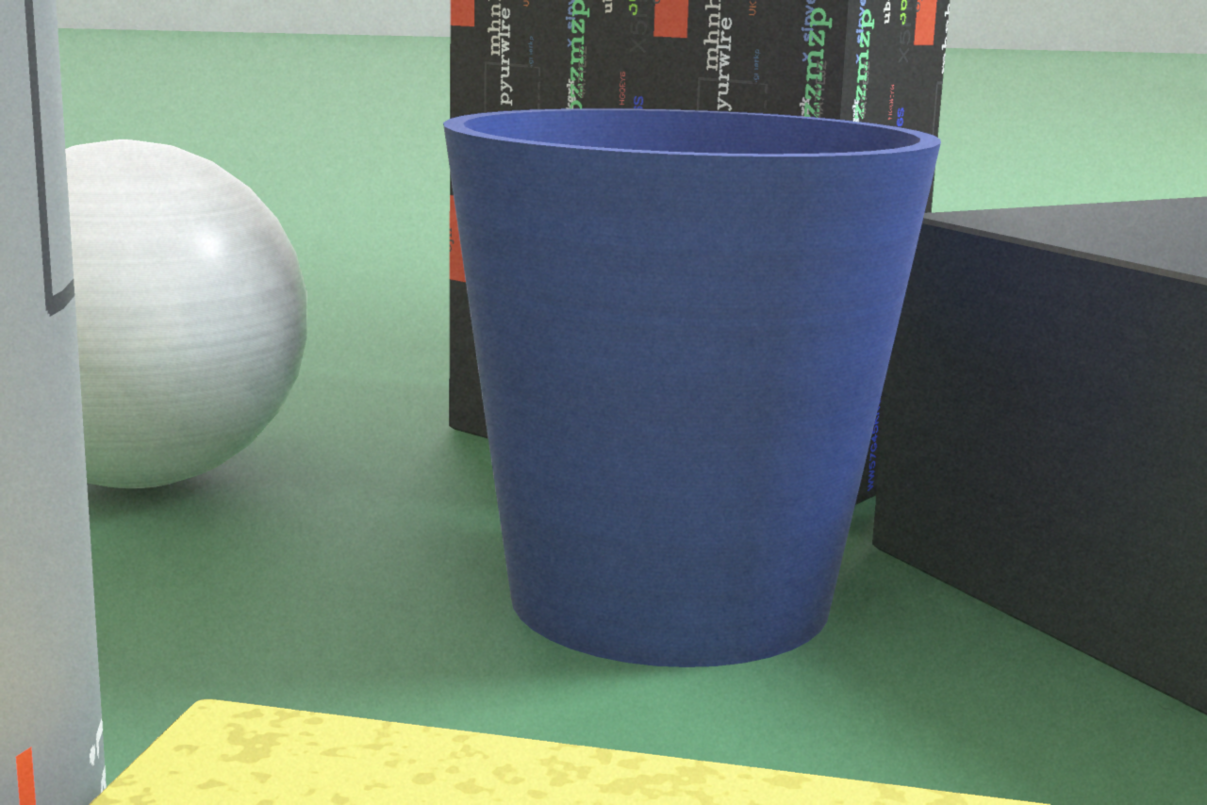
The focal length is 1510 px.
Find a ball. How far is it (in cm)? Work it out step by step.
Pixel: (176, 312)
Edges: (181, 149), (202, 472)
Span in pixels = √((202 - 181)² + (472 - 149)²) = 324 px
Physical span ≈ 6.1 cm
Distance = focal length × physical span / span in pixels = 1510 × 6.1 / 324 = 28.4 cm
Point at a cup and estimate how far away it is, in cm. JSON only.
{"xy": [682, 362], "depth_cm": 20.5}
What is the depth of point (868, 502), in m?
0.301
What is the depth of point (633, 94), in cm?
29.1
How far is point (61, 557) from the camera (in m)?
0.138
